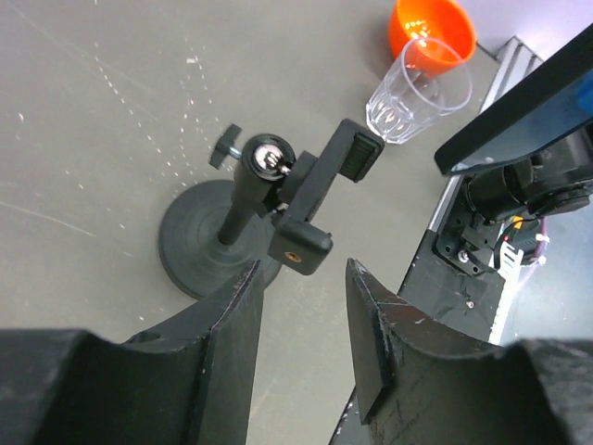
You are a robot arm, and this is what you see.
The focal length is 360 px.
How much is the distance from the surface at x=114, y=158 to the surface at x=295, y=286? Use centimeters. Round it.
20 centimeters
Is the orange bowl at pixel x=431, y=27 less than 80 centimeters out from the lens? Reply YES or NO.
YES
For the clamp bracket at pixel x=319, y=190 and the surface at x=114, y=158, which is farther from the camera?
The surface at x=114, y=158
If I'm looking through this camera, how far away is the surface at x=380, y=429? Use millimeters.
82 millimeters
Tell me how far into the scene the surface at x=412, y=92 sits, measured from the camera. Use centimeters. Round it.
35 centimeters
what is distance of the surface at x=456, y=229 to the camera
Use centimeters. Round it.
41 centimeters
